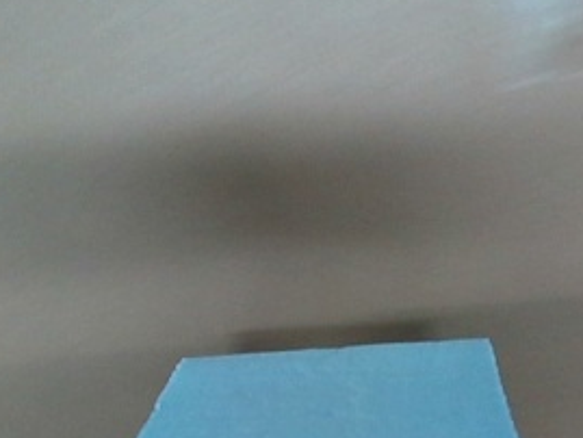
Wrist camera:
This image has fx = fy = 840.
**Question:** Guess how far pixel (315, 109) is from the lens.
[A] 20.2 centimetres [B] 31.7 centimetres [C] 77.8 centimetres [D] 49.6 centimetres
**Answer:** A

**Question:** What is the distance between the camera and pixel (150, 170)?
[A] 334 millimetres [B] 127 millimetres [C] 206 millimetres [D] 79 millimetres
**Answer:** C

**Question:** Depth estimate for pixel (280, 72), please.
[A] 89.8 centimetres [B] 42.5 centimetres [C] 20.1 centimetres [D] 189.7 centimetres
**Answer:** C

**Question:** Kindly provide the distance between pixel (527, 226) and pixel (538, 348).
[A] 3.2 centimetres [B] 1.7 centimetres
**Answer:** A

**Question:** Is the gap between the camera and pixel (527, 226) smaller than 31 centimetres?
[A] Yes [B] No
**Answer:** A

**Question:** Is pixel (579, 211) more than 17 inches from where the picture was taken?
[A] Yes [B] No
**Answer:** B

